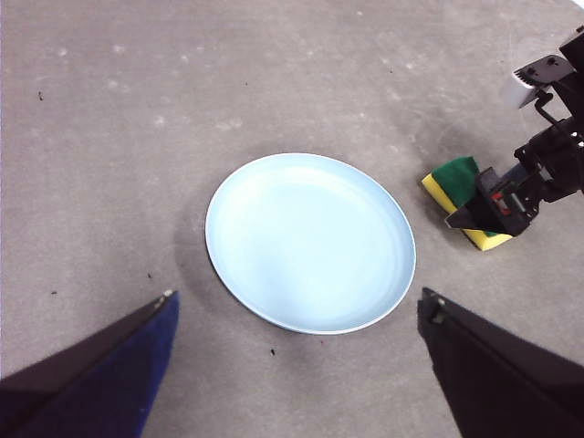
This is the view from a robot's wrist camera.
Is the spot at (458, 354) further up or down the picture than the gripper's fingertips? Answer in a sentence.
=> In the picture, the spot at (458, 354) appears further down.
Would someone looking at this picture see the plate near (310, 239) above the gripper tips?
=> Yes.
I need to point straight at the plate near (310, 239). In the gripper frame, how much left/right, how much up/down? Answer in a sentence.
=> Move the gripper 1.1 cm right and 9.0 cm down.
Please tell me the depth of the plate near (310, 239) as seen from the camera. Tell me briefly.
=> 41.0 cm or so.
